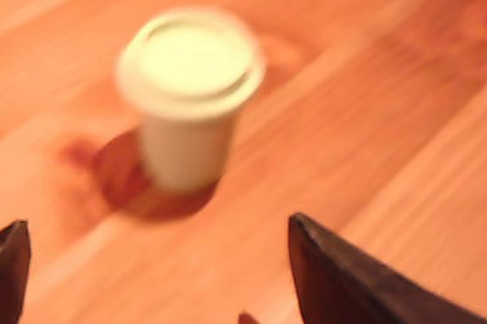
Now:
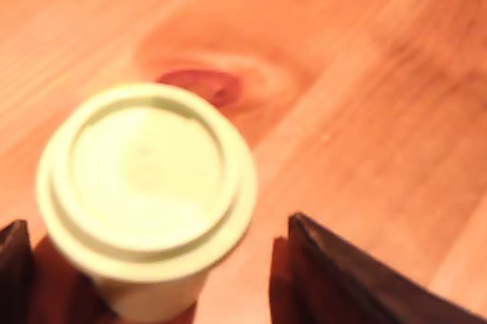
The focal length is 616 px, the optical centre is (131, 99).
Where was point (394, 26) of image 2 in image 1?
[382, 26]
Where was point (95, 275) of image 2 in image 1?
[152, 117]
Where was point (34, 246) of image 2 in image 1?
[104, 145]
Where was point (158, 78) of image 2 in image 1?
hidden
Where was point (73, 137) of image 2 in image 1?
[143, 38]
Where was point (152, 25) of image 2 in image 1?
hidden
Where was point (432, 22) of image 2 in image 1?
[412, 25]
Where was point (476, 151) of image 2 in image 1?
[435, 106]
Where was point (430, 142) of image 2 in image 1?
[400, 99]
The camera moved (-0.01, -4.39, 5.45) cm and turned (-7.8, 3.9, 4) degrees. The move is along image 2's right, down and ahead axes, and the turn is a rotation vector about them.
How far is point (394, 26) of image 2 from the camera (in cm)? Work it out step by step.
Same point in image 1: (382, 26)
Lens distortion: small
Corrected for the turn = (382, 26) rotated by (7.8, -3.9, -4) degrees = (332, -74)
Parallax in y = -74 − 26 = -100 px
Pixels from centre = -74 − 99 = -173 px
Depth = (focal length × move down − pixels from centre × move ahead) / parallax = (616 × (-4.39) − (-173) × 5.45) / (-100) = (-2704.24 − (-942.85)) / (-100) = -1761.39 / (-100) = 17.6 cm
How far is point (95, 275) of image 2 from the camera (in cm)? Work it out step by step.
Same point in image 1: (152, 117)
Lens distortion: small
Corrected for the turn = (152, 117) rotated by (7.8, -3.9, -4) degrees = (108, 33)
Parallax in y = 33 − 275 = -242 px
Pixels from centre = 33 − 99 = -66 px
Depth = (focal length × move down − pixels from centre × move ahead) / parallax = (616 × (-4.39) − (-66) × 5.45) / (-242) = (-2704.24 − (-359.7)) / (-242) = -2344.54 / (-242) = 9.7 cm
